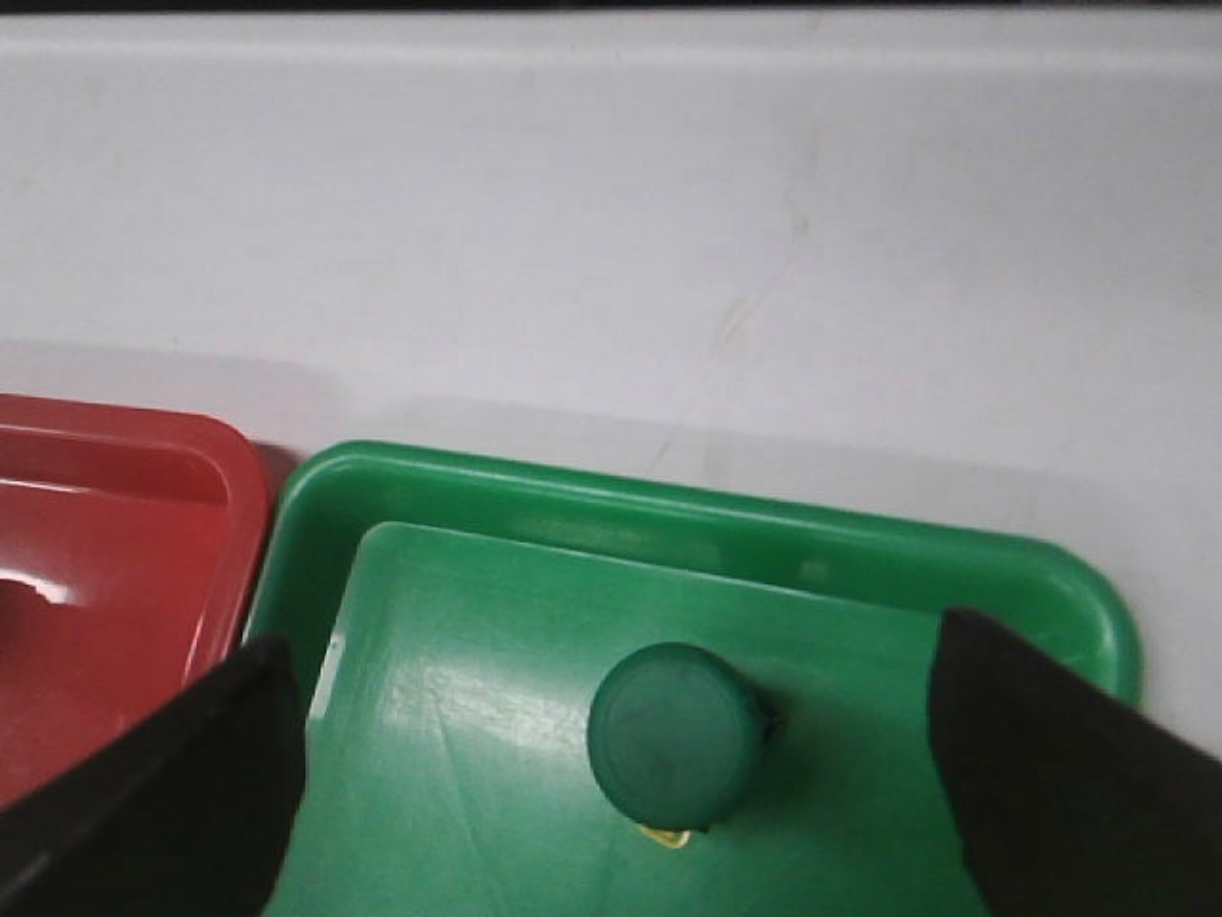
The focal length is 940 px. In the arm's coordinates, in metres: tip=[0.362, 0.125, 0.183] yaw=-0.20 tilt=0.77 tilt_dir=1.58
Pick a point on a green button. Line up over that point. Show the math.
Green button: pixel (676, 730)
Going straight down, the gripper lands at: (717, 747)
Offset right in the picture ≈ -0.008 m
Offset up in the picture ≈ 0.004 m
Picture right, in the arm's axes = (cos(yaw), sin(yaw)) = (cos(-0.20), sin(-0.20)) = (0.980, -0.199)
Picture up, in the arm's axes = (-sin(yaw), cos(yaw)) = (0.199, 0.980)
Move = offset right × picture right + offset up × picture up = -0.008 × (0.980, -0.199) + 0.004 × (0.199, 0.980) = (-0.007, 0.006) m
Goal = tip + move = (0.362, 0.125) + (-0.007, 0.006) = (0.355, 0.131) m
Distance to move = √((-0.007)² + 0.006²) = 0.009 m
Lined up before the move (within 0.02 m)? 0.009 < 0.02, so yes
